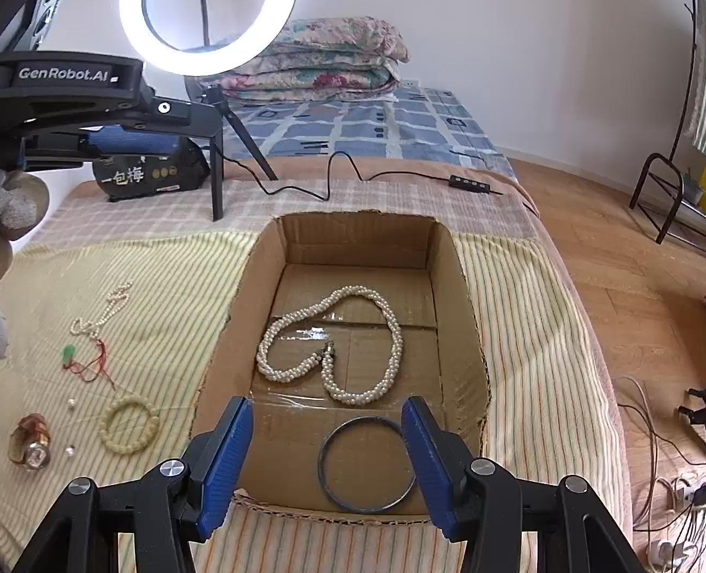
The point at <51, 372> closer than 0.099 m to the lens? nope
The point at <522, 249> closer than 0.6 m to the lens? yep
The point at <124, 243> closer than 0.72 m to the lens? yep
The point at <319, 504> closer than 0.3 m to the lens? yep
